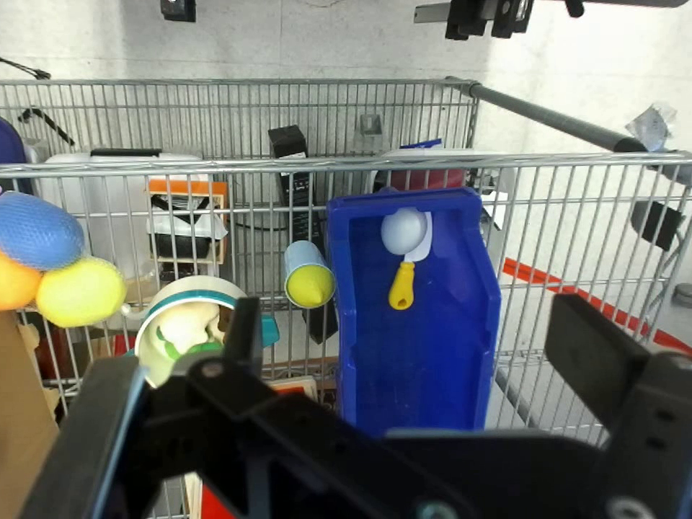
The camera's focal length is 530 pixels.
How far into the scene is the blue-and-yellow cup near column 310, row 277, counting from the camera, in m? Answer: Around 0.488 m.
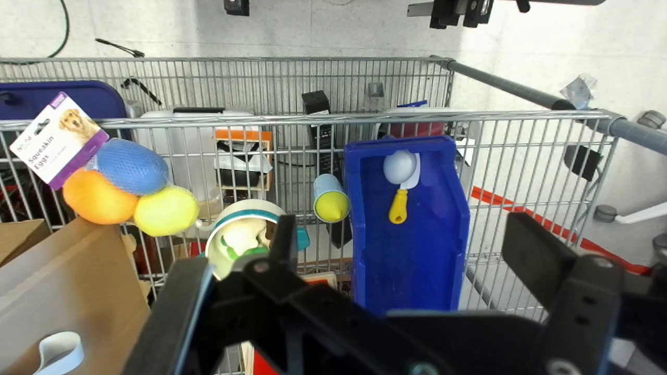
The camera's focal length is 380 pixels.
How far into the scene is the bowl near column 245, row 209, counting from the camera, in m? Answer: Around 0.521 m.
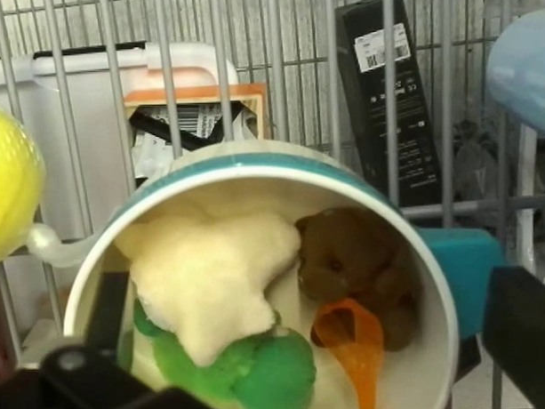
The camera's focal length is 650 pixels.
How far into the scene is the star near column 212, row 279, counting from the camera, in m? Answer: Around 0.226 m.
